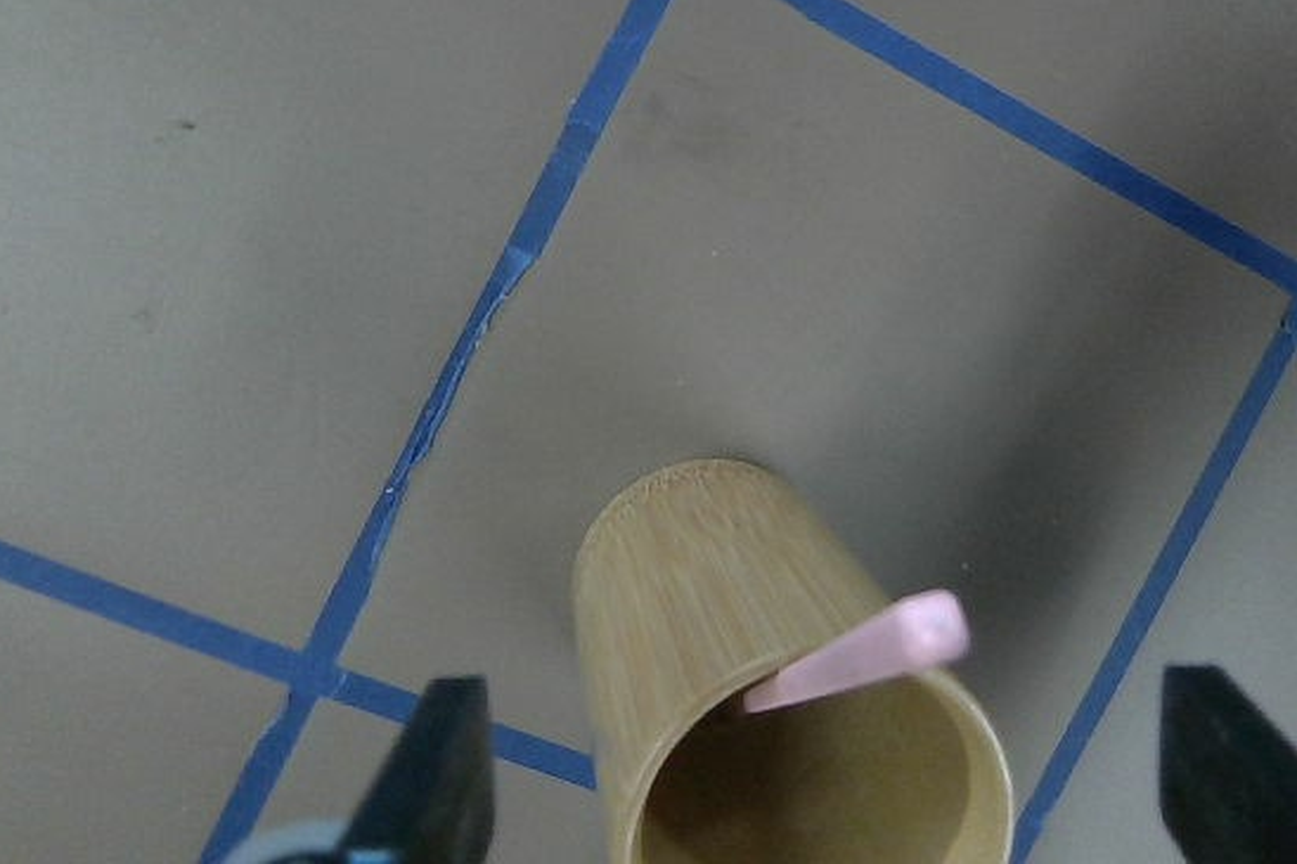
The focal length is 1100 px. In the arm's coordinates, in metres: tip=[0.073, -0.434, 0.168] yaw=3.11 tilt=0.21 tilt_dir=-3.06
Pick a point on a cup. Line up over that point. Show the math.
Cup: pixel (708, 574)
Where the gripper would land: (802, 670)
Error right in the image ≈ 0.000 m
Error up in the image ≈ -0.013 m (measured parallel to the ground, though from here the point appears above the landing spot)
Image right, in the arm's axes = (cos(yaw), sin(yaw)) = (cos(3.11), sin(3.11)) = (-1.000, 0.032)
Image up, in the arm's axes = (-sin(yaw), cos(yaw)) = (-0.032, -1.000)
Move = error right · image right + error up · image up = 0.000 · (-1.000, 0.032) + (-0.013) · (-0.032, -1.000) = (0.000, 0.013) m
New position = tip + move = (0.073, -0.434) + (0.000, 0.013) = (0.073, -0.421) m
Distance to move = √(0.000² + 0.013²) = 0.013 m
Already lined up (within 0.02 m)? 0.013 < 0.02, so yes
